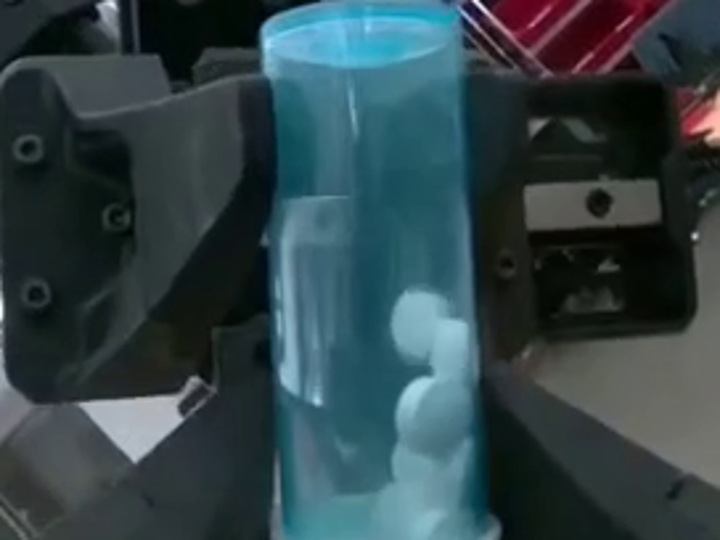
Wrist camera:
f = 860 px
Operator: Is point column 578, row 107 or is point column 131, row 379 the farther one from the camera?
Robot: Point column 578, row 107.
Operator: What depth would a depth sensor at the camera report for point column 461, row 101? Report lengths in centimetres.
Robot: About 9.1 centimetres.
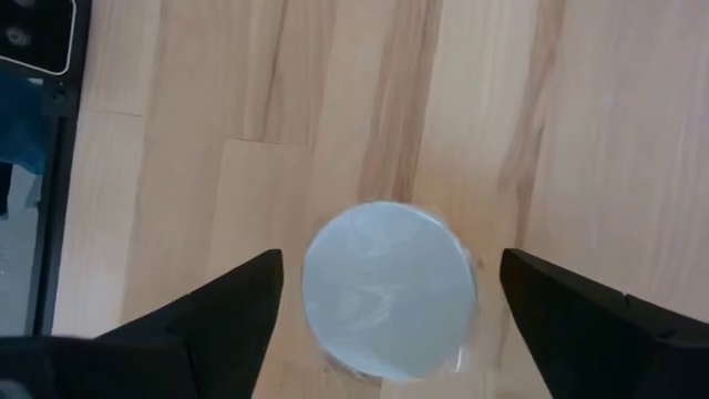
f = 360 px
Operator: Is point column 442, row 298 or is point column 431, row 166 the farther one from the camera?
Robot: Point column 431, row 166.
Operator: What depth would a depth sensor at the camera report for point column 203, row 353? Report lengths in centimetres.
Robot: About 6.3 centimetres.
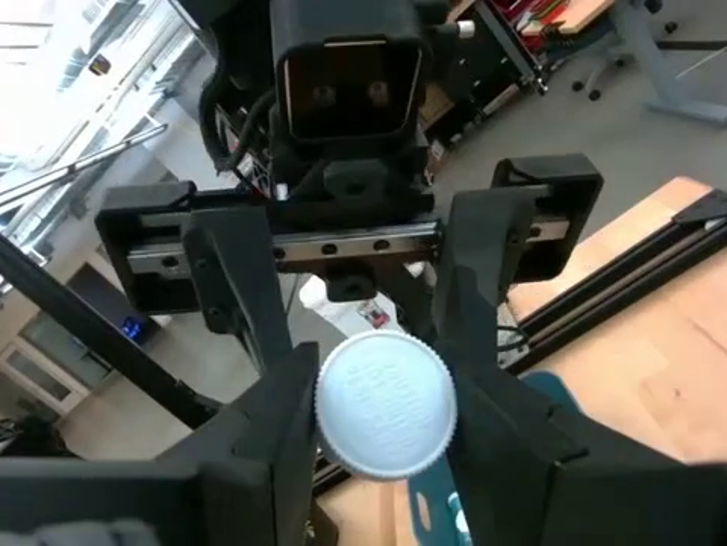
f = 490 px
Operator: Is point column 509, row 29 or is point column 462, row 496 the farther one from the camera?
Robot: Point column 509, row 29.
Operator: What depth would a depth sensor at the camera report for point column 206, row 220? Report lengths in centimetres.
Robot: About 15.6 centimetres.
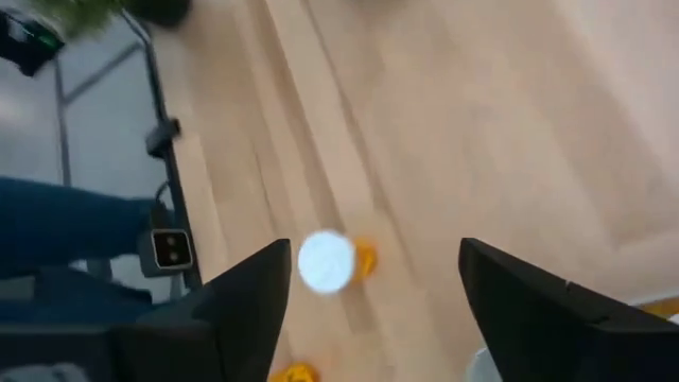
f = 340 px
Operator: Is point column 397, row 302 or is point column 577, row 221 the farther one from the camera?
Robot: Point column 397, row 302.
Operator: What depth would a depth sensor at the camera report for point column 501, row 304? Report lengths in centimetres.
Robot: About 8.2 centimetres.
